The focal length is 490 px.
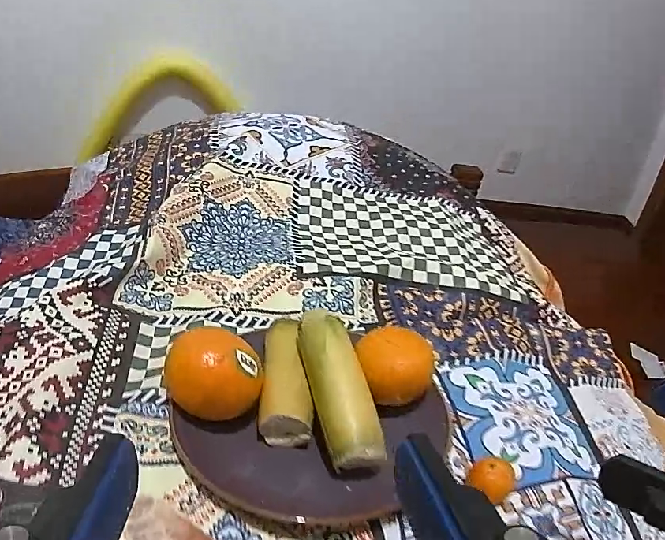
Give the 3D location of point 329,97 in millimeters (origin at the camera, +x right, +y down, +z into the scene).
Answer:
(1, -553, 1491)

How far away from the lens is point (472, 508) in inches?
3.27

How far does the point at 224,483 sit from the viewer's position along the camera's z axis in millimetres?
257

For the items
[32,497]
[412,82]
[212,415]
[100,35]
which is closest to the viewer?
[32,497]

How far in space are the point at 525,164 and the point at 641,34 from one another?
81.4cm

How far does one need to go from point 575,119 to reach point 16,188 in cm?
192.1

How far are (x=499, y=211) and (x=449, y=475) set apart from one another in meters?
1.981

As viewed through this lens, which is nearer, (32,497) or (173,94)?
(32,497)

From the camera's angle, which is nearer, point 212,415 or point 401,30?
point 212,415

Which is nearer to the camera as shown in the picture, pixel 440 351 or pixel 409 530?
pixel 409 530

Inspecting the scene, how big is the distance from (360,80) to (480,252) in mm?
1067

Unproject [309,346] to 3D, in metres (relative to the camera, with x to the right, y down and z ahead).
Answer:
(-0.015, 0.052, 0.326)

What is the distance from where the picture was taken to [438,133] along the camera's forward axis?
65.73 inches

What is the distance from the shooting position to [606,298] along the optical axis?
1656 mm

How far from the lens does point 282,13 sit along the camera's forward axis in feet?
4.207

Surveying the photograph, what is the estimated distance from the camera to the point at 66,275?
449mm

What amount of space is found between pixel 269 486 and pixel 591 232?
222.2 cm

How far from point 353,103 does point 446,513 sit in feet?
5.113

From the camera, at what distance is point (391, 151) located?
716mm

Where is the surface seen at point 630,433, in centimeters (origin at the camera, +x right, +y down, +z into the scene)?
(28.2, 14.0, 37.0)

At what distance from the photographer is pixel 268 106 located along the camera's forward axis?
1.457m

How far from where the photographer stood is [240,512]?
10.16 inches

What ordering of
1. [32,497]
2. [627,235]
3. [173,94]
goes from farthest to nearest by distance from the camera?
1. [627,235]
2. [173,94]
3. [32,497]
